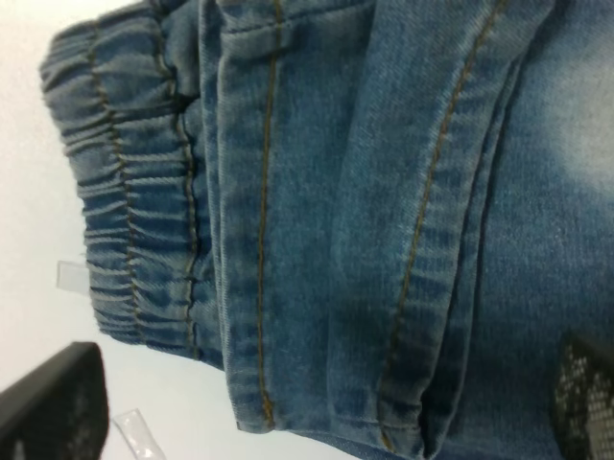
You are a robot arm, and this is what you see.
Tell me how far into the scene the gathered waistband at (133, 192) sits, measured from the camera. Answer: Somewhere near 20 cm.
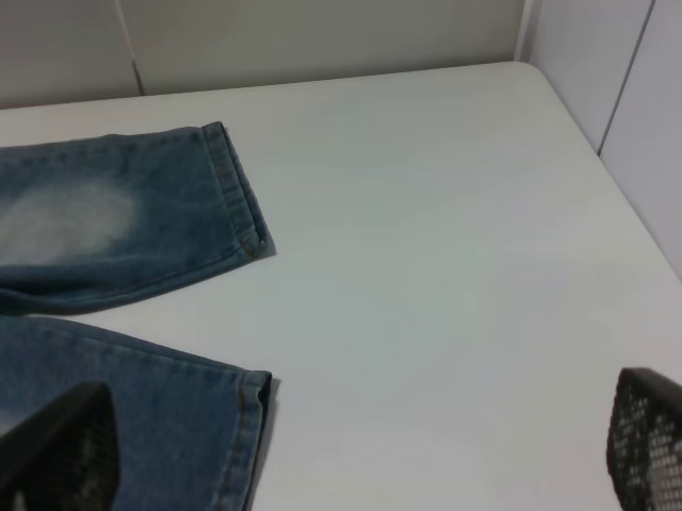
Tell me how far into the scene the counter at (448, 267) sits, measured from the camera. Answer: Somewhere near 50 cm.
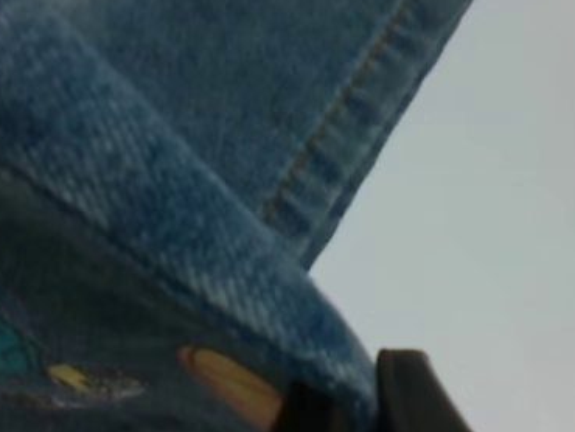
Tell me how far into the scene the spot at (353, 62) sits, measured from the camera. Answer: Somewhere near 28 cm.
